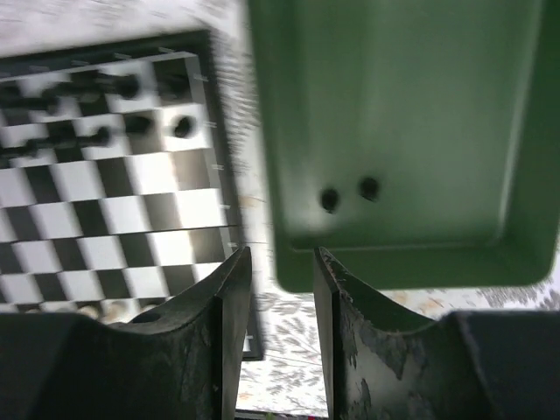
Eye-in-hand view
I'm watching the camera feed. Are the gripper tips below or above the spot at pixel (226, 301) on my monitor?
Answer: above
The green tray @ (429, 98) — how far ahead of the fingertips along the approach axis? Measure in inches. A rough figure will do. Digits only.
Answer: 5
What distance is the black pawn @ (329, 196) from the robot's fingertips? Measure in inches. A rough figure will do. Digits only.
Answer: 5
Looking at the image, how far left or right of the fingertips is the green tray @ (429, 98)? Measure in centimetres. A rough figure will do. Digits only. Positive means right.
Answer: 10
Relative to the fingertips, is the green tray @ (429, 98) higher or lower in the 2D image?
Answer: higher
